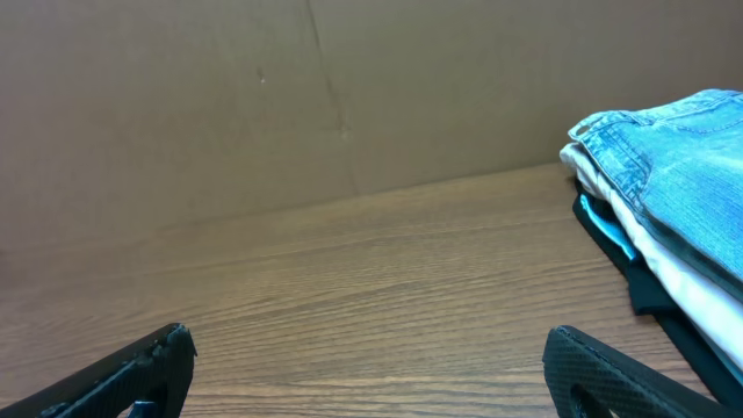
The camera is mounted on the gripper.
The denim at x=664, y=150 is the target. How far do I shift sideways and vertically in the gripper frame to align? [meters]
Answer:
To center the denim at x=664, y=150 on the tool axis, the gripper moves 0.280 m to the right and 0.026 m down.
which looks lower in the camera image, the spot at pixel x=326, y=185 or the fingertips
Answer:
The fingertips are lower in the camera image.
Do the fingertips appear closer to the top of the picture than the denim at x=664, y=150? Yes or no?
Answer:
No.
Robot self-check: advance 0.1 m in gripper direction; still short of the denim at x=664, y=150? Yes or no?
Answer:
yes
